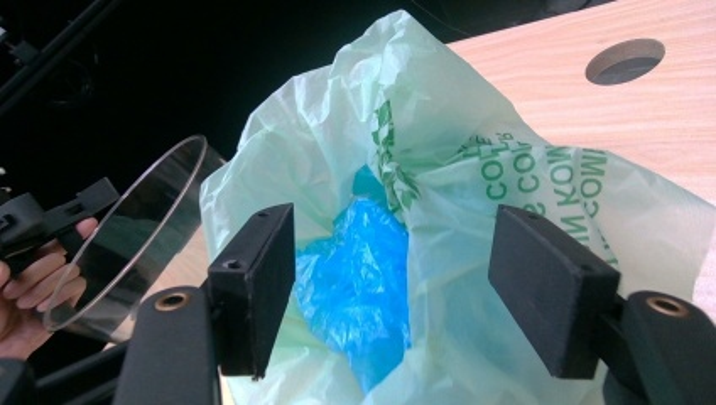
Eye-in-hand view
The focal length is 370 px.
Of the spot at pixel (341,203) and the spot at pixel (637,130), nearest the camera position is the spot at pixel (341,203).
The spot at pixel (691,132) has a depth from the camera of 21.7cm.
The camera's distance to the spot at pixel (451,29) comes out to 144.7cm.
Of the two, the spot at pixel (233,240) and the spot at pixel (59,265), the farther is the spot at pixel (59,265).
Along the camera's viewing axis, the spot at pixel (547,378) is 9.8cm out.
